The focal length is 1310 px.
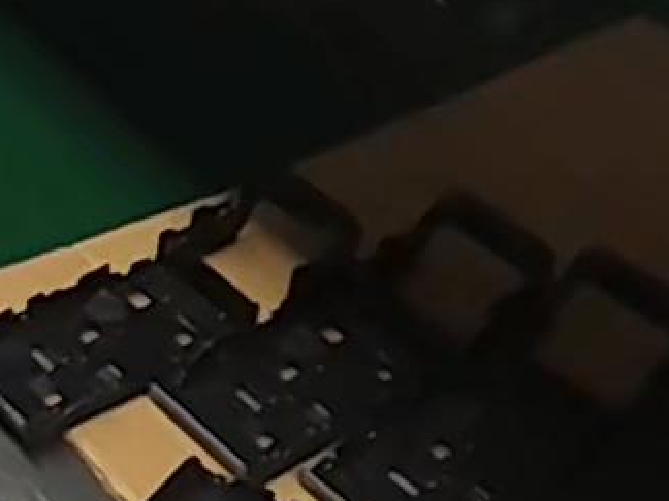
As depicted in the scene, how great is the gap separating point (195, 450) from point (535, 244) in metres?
0.228

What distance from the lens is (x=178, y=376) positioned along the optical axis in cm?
65.1

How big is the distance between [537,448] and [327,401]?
0.103 m

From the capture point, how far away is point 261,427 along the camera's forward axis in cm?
63.2

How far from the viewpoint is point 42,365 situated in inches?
25.32

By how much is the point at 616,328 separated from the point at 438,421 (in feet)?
0.364

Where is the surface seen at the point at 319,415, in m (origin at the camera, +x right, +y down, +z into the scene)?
(-0.008, 0.081, 0.646)

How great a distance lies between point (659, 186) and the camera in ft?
2.467

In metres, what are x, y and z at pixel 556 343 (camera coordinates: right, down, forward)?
(0.112, 0.049, 0.695)

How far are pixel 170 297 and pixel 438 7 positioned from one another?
87.1 cm

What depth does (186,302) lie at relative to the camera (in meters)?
0.699

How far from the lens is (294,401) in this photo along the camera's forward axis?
0.650 meters

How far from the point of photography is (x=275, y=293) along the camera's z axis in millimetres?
708

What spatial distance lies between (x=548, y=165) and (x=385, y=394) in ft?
0.594

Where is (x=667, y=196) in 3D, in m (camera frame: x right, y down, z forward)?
(0.178, -0.028, 0.750)

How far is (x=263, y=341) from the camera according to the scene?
68.2 centimetres

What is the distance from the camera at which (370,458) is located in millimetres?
629
